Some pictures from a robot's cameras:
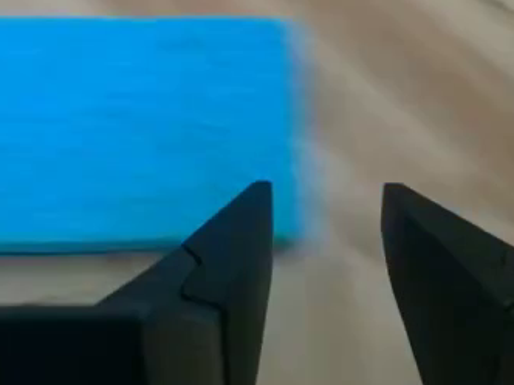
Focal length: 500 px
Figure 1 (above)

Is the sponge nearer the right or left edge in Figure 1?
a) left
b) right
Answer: a
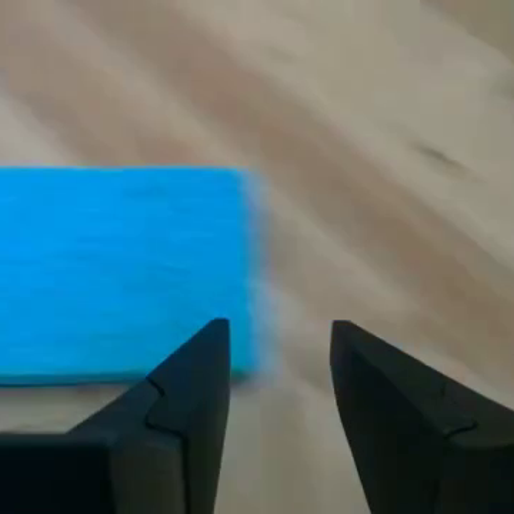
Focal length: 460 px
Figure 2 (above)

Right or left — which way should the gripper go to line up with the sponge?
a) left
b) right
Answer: a
